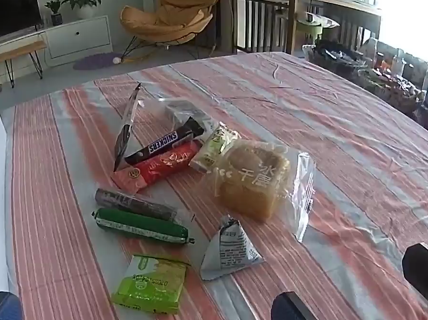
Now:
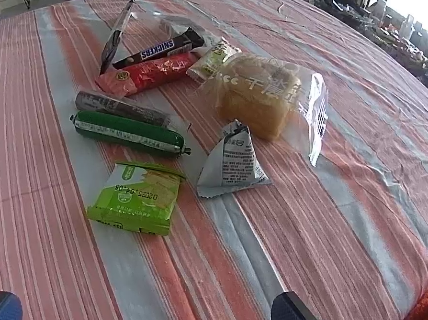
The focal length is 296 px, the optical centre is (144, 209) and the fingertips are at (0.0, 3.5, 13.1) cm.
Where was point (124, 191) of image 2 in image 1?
[140, 280]
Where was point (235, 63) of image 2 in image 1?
[230, 154]
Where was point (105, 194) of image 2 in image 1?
[125, 283]
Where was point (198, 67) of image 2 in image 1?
[199, 157]
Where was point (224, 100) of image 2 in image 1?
[222, 191]
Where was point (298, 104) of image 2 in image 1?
[284, 189]
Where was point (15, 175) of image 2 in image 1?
[48, 264]
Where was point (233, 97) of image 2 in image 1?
[229, 188]
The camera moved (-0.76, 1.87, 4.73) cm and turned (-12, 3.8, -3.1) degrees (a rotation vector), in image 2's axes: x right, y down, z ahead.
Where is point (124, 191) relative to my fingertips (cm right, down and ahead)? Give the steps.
In image 1: (140, 280)
Lens distortion: too large to triangulate
Depth ≈ 20.2 cm
Right of the camera = (x - centre x) * depth / focal length = (124 - 144) * 20.2 / 296 = -1.4 cm
Down from the camera = (y - centre y) * depth / focal length = (191 - 209) * 20.2 / 296 = -1.2 cm
Offset = (right, down, depth) - fingertips = (-1.4, -1.2, 20.2) - (0.0, 3.5, 13.1) = (-1.4, -4.7, 7.1) cm
Is that point where the fingertips would close? no
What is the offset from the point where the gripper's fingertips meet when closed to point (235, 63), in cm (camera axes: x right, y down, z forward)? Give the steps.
In image 1: (230, 154)
Lens distortion: too large to triangulate
Depth ≈ 23.6 cm
Right of the camera ≈ 8.3 cm
Down from the camera ≈ -13.3 cm
Offset = (right, down, depth) - fingertips = (8.3, -13.3, 23.6) - (0.0, 3.5, 13.1) = (8.3, -16.8, 10.5) cm
Is that point where the fingertips would close? no
